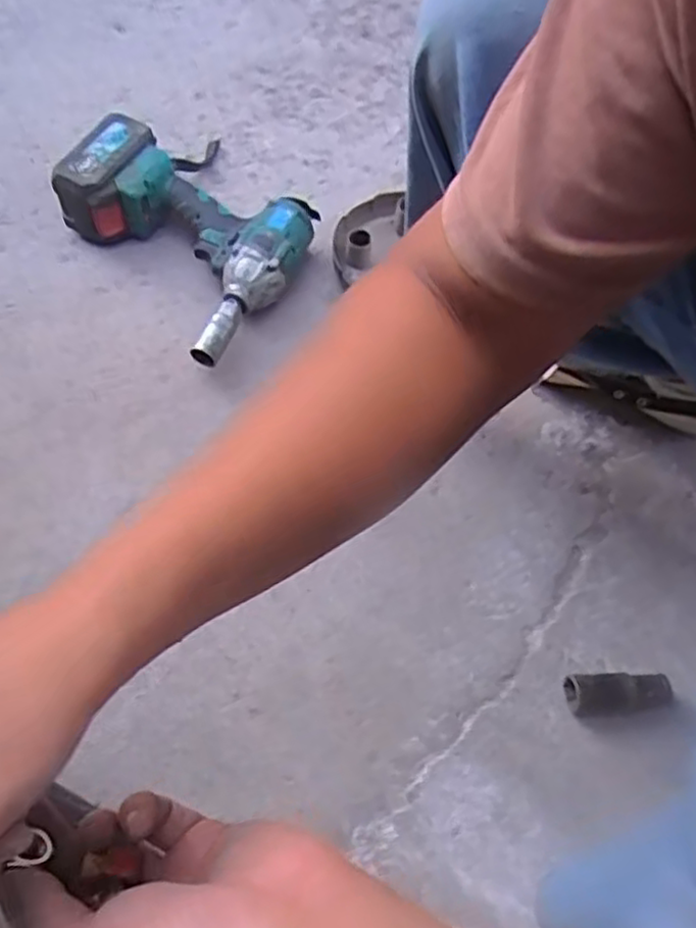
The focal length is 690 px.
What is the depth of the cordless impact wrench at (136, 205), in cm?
71.2
